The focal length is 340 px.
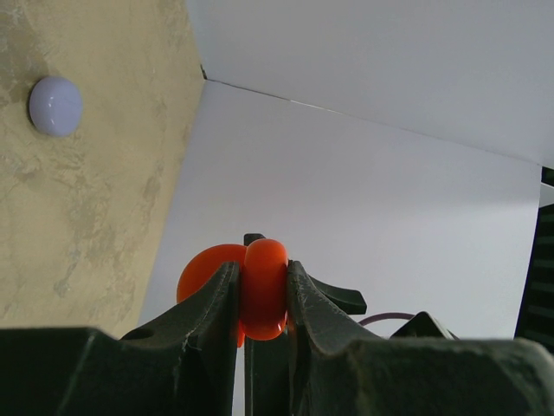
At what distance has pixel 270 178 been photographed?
32.13 inches

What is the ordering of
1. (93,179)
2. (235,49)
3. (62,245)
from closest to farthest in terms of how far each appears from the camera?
(62,245) < (93,179) < (235,49)

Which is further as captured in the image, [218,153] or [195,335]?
[218,153]

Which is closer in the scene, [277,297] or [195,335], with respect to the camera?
[195,335]

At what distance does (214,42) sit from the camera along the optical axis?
67.8 cm

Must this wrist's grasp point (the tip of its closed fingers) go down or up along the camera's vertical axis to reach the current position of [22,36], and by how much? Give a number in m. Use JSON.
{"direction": "up", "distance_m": 0.153}

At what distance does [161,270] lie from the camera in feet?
2.468

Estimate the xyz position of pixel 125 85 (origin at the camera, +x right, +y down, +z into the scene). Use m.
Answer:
(-0.194, -0.156, 0.415)

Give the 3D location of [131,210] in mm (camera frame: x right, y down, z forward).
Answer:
(-239, -1, 534)

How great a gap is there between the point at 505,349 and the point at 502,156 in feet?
3.464

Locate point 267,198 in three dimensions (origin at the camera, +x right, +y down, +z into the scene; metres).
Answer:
(-0.032, -0.031, 0.807)

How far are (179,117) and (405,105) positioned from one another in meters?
0.497

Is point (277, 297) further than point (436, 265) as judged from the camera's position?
No

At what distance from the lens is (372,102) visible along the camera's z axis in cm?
78.1

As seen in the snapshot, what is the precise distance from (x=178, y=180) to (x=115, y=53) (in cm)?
42.5

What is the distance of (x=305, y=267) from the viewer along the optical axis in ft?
2.611

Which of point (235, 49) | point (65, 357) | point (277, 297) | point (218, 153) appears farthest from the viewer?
point (218, 153)

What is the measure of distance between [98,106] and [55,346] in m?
0.400

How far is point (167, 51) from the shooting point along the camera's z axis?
1.721ft

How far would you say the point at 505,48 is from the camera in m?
0.538

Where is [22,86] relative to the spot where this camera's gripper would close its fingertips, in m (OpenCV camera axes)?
(-0.190, -0.120, 0.107)

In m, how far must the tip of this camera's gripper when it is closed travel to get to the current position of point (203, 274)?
0.033

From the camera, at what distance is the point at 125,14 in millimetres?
378

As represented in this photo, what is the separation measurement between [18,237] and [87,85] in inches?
6.36

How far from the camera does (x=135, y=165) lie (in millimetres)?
507

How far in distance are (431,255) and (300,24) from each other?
2.013ft

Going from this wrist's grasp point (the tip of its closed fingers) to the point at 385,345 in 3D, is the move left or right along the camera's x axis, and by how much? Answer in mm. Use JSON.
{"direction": "right", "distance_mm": 19}
